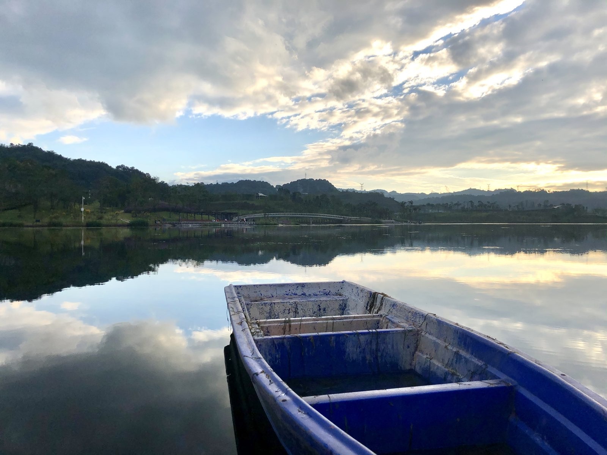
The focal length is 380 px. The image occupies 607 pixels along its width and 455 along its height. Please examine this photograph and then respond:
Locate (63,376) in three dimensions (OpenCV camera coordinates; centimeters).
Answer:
(-344, 213, 545)

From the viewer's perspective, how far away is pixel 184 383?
5.38 m

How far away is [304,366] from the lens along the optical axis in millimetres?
4922

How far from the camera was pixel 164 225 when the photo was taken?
67.5 meters

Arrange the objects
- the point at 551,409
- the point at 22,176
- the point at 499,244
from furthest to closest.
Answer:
the point at 22,176 → the point at 499,244 → the point at 551,409

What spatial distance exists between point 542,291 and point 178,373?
36.7 ft

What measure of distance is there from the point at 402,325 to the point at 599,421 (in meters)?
2.66

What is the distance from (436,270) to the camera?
16.4 metres

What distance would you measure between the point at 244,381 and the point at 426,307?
5.87m

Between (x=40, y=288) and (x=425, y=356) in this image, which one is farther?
(x=40, y=288)

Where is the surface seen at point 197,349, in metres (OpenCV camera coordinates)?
(-1.88, 2.16, 6.74)

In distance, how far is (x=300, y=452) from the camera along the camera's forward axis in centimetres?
265

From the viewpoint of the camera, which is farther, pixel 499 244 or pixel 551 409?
pixel 499 244

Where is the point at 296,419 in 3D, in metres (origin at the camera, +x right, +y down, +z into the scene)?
(-0.05, 1.28, 2.53)

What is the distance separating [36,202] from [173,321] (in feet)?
237

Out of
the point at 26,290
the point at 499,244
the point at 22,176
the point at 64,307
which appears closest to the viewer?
the point at 64,307

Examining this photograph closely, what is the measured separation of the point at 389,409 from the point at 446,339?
1.68 m

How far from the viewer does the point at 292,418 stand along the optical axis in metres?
2.56

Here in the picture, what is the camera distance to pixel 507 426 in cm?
353

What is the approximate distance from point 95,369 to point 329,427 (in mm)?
4752

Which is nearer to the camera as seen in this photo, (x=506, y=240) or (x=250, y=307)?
(x=250, y=307)

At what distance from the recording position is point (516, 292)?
464 inches

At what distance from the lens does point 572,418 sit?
296cm
